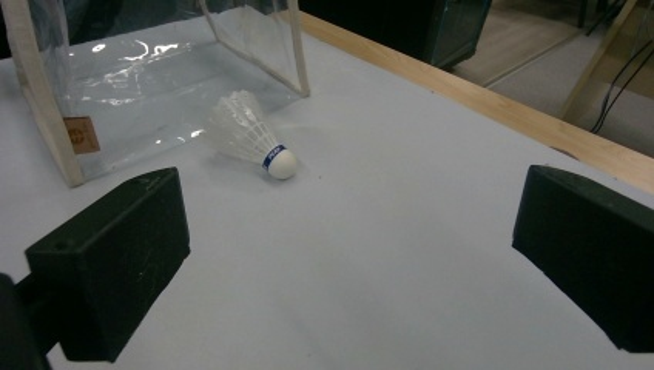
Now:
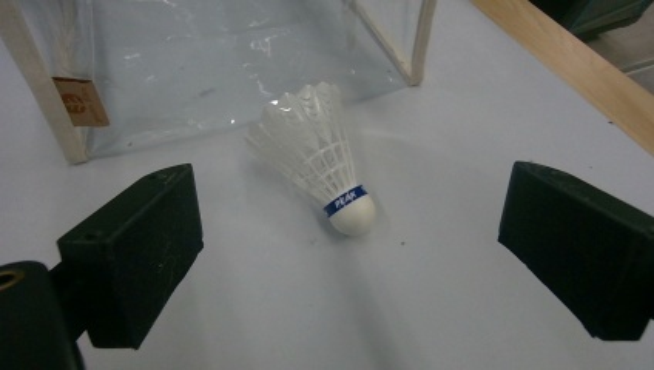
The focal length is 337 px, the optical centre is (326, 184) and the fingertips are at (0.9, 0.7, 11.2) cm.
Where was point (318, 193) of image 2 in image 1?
[256, 156]
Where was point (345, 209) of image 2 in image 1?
[275, 159]
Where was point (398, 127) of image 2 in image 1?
[302, 120]
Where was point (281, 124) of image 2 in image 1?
[222, 115]
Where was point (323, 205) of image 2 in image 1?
[261, 163]
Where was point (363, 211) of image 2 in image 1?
[287, 159]
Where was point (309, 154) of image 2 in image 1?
[244, 130]
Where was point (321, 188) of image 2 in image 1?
[257, 151]
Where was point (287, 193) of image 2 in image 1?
[238, 169]
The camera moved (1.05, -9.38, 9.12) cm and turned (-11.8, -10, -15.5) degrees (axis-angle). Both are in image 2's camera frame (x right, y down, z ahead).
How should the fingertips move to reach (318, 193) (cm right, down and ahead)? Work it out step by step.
Same point in image 1: (256, 156)
Lens distortion: small
Without the rotation = (256, 156) rotated by (11.8, 10, 15.5) degrees = (333, 75)
Disparity in y = 75 − 193 = -118 px
Pixels from centre = 75 − 184 = -109 px
Depth = (focal length × move down − pixels from centre × move ahead) ÷ disparity = (337 × (-9.38) − (-109) × 9.12) ÷ (-118) = (-3161.06 − (-994.08)) ÷ (-118) = -2166.98 ÷ (-118) = 18.4 cm
Right of the camera = (x − centre x) × depth ÷ focal length = (318 − 326) × 18.4 ÷ 337 = -0.4 cm
Down from the camera = (y − centre y) × depth ÷ focal length = (193 − 184) × 18.4 ÷ 337 = 0.5 cm
From the fingertips = (right, down, depth) − fingertips = (-0.4, 0.5, 18.4) − (0.9, 0.7, 11.2) = (-1.3, -0.2, 7.2) cm
Is that point where the fingertips would close? no
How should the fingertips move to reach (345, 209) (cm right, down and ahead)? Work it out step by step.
Same point in image 1: (275, 159)
Lens distortion: small
Without the rotation = (275, 159) rotated by (11.8, 10, 15.5) degrees = (351, 83)
Disparity in y = 83 − 209 = -126 px
Pixels from centre = 83 − 184 = -101 px
Depth = (focal length × move down − pixels from centre × move ahead) ÷ disparity = (337 × (-9.38) − (-101) × 9.12) ÷ (-126) = (-3161.06 − (-921.12)) ÷ (-126) = -2239.94 ÷ (-126) = 17.8 cm
Right of the camera = (x − centre x) × depth ÷ focal length = (345 − 326) × 17.8 ÷ 337 = 1.0 cm
Down from the camera = (y − centre y) × depth ÷ focal length = (209 − 184) × 17.8 ÷ 337 = 1.3 cm
From the fingertips = (right, down, depth) − fingertips = (1.0, 1.3, 17.8) − (0.9, 0.7, 11.2) = (0.1, 0.6, 6.6) cm
Is that point where the fingertips would close? no
